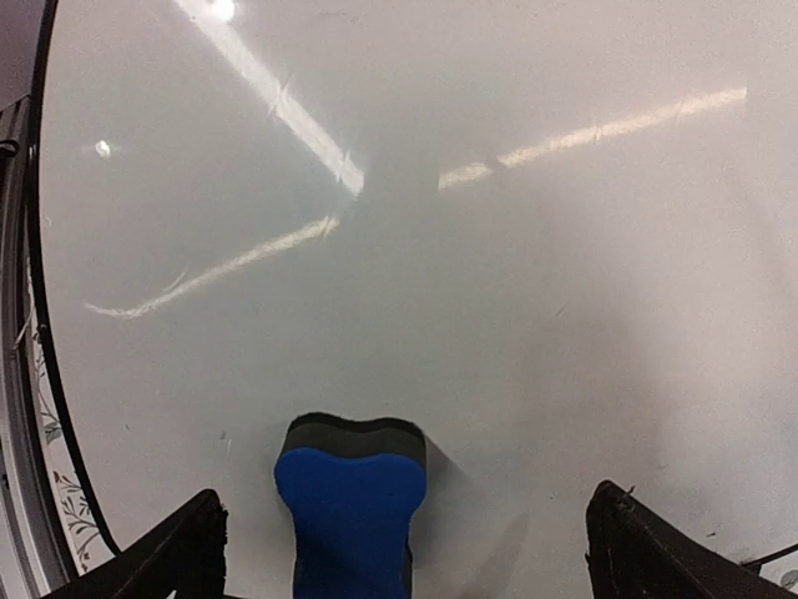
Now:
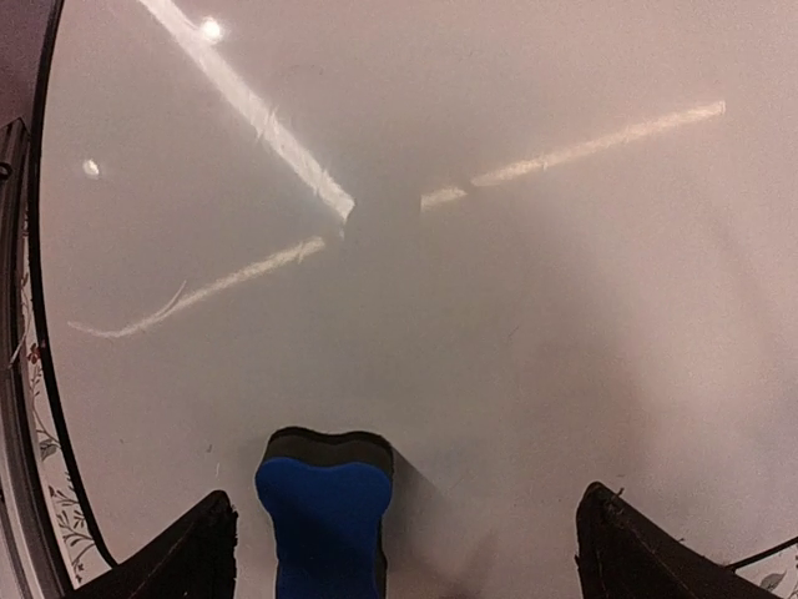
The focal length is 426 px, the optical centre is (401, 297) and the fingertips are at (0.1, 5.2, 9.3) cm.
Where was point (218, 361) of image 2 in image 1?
[233, 340]
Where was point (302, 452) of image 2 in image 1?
[327, 441]
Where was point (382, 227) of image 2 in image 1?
[403, 205]
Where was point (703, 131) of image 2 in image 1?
[727, 114]
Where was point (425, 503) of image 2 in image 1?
[456, 494]
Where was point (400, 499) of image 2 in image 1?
[432, 491]
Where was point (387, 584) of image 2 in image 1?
[412, 582]
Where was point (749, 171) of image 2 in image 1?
[776, 156]
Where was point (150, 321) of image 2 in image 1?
[159, 299]
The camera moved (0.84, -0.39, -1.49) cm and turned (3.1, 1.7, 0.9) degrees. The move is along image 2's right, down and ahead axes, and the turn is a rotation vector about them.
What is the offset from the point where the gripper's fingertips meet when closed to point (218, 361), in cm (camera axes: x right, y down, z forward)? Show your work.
Same point in image 1: (233, 340)
Lens distortion: small
With the camera's turn undone = (233, 340) rotated by (-3.1, -1.7, -0.9) degrees = (218, 367)
Shift in y = 367 - 361 = 6 px, too small to triangulate
Depth by eye ≈ 11.8 cm
Right of the camera ≈ -5.4 cm
Down from the camera ≈ 1.9 cm
From the fingertips = (right, down, depth) - fingertips = (-5.4, 1.9, 11.8) - (0.1, 5.2, 9.3) = (-5.5, -3.3, 2.5) cm
Between the fingers? no
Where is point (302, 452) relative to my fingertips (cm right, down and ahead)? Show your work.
Same point in image 1: (327, 441)
Lens distortion: too large to triangulate
Depth by eye ≈ 11.1 cm
Right of the camera ≈ -2.8 cm
Down from the camera ≈ 4.3 cm
From the fingertips = (right, down, depth) - fingertips = (-2.8, 4.3, 11.1) - (0.1, 5.2, 9.3) = (-2.9, -0.9, 1.8) cm
Between the fingers? no
